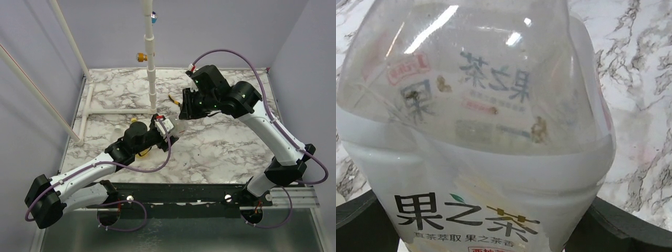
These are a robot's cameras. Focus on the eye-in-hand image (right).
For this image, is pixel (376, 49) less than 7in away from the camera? yes
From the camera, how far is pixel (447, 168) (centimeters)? 7.4cm
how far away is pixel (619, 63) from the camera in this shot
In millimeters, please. 411mm
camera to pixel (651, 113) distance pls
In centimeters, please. 36.7cm
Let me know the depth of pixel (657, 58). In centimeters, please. 40.7cm
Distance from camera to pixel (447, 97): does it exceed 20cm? no
